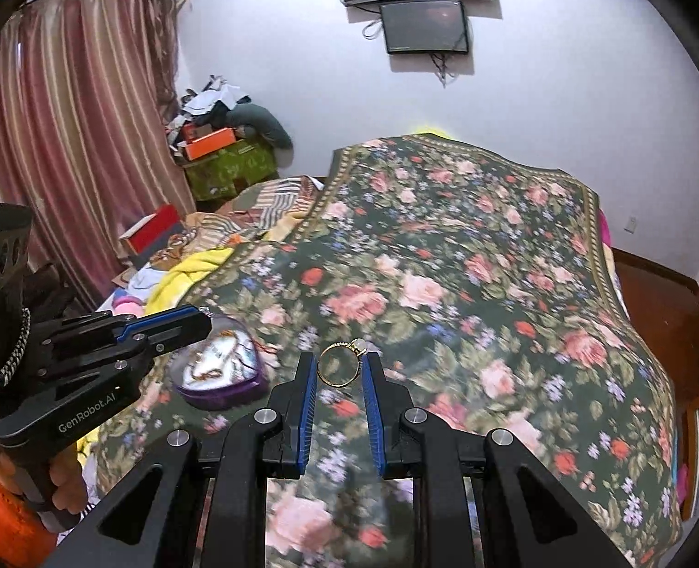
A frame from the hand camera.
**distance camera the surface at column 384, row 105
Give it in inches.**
50.4 inches

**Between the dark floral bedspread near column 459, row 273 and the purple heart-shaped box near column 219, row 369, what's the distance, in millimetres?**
307 millimetres

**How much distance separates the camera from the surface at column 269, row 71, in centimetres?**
132.1 centimetres

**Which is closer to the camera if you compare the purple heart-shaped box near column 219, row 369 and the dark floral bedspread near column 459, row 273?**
The purple heart-shaped box

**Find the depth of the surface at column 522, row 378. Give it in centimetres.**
22.0 centimetres

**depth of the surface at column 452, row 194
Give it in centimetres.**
59.0 centimetres

